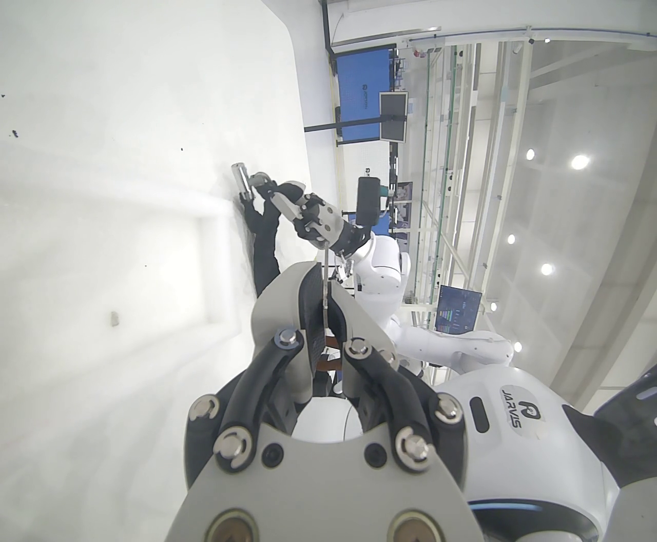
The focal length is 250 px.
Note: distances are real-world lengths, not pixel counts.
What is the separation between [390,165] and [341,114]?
1089 mm

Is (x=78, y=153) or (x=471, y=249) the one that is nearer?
(x=78, y=153)

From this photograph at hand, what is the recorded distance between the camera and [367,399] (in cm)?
8.4

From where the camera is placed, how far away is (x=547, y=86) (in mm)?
3448

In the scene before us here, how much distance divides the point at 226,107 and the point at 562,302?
5.380 metres

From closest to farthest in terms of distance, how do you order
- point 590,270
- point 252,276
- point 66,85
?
point 66,85
point 252,276
point 590,270

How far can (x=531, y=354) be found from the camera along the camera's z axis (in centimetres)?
436.4

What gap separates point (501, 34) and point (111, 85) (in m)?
4.625

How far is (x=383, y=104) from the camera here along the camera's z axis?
6.980 feet

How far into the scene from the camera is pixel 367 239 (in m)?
0.401

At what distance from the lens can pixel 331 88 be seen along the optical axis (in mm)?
3628

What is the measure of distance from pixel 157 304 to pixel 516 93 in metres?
5.567

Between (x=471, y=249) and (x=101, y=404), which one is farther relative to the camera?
(x=471, y=249)

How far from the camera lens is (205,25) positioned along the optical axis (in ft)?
0.973

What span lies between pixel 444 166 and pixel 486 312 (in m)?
3.127

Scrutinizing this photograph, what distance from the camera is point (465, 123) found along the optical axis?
4226mm

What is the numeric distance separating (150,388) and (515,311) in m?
5.936

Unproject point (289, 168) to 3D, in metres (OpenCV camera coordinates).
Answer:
(-0.077, -0.271, 0.593)

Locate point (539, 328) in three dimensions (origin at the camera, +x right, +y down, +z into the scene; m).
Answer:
(3.888, 0.880, 4.187)

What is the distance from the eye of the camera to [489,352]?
540 mm

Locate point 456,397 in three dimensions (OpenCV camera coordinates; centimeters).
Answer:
(27.0, 23.6, 47.9)

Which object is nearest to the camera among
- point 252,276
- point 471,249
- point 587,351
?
point 252,276
